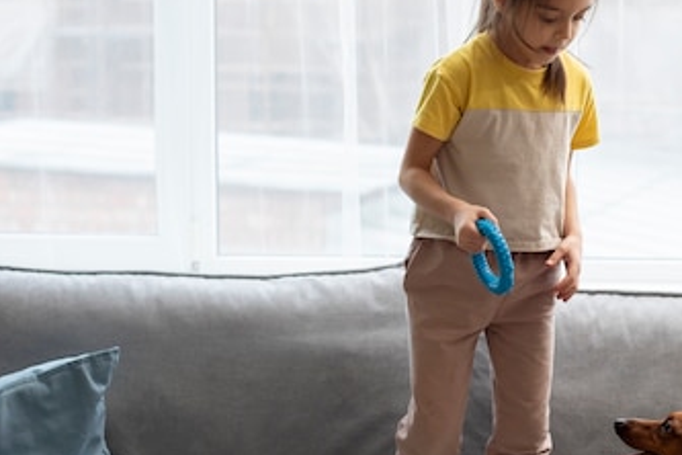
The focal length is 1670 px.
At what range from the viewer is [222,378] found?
9.25 ft

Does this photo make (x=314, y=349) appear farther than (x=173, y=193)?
No

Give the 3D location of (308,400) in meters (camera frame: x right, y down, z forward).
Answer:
(-0.06, 0.29, 2.81)

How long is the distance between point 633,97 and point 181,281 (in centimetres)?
108

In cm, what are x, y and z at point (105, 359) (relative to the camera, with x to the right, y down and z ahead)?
(-38, 22, 276)

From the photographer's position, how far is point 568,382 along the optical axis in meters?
2.78

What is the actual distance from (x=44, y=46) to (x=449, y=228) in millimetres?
1292

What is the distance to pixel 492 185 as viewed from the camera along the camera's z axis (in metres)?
2.48

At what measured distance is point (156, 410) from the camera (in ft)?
9.25

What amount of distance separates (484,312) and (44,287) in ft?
2.67

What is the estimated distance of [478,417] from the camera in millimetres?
2788

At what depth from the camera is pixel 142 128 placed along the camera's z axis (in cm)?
349

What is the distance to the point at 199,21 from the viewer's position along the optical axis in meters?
3.44

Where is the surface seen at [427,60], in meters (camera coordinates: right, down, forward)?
(0.17, -0.33, 3.31)

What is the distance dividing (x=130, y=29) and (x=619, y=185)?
3.47 ft

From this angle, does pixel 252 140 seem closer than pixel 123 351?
No

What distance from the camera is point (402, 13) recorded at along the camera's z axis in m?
3.31

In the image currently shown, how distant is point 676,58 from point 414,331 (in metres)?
1.13

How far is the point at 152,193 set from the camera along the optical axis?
3518 mm

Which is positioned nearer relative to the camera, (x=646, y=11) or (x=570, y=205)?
(x=570, y=205)

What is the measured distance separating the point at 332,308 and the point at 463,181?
1.47 ft
